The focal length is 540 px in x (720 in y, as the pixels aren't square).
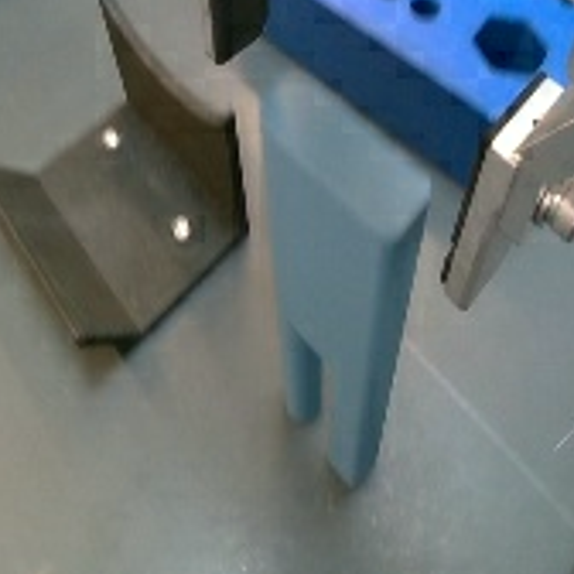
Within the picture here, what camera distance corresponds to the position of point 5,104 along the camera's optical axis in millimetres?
375

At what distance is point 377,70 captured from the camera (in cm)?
32.6

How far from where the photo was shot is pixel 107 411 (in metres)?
0.280

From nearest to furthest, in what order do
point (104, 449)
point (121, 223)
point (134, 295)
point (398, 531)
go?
point (398, 531) → point (104, 449) → point (134, 295) → point (121, 223)

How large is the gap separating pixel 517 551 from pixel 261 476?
0.395 ft

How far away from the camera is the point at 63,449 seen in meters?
0.272

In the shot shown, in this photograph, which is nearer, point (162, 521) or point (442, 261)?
point (162, 521)

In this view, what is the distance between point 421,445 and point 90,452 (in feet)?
0.538

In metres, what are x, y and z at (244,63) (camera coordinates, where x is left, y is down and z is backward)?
(0.031, -0.122, -0.383)

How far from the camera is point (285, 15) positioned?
0.362 m

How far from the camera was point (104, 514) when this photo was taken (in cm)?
25.9

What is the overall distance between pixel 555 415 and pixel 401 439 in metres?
0.079

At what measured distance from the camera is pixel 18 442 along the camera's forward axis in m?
0.275

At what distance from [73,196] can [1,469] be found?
4.90 inches

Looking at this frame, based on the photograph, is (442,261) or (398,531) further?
(442,261)

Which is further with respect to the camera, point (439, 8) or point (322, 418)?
point (439, 8)

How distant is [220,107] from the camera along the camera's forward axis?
0.365m

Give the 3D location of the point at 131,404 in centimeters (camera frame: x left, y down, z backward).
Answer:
(8.0, 4.5, -28.0)

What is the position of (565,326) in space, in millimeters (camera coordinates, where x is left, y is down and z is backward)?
(-152, 16, -287)

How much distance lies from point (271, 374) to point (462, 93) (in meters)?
0.157

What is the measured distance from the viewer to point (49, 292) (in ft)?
0.874

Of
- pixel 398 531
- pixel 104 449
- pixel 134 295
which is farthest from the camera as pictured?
pixel 134 295

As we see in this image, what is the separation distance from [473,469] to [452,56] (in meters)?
0.173
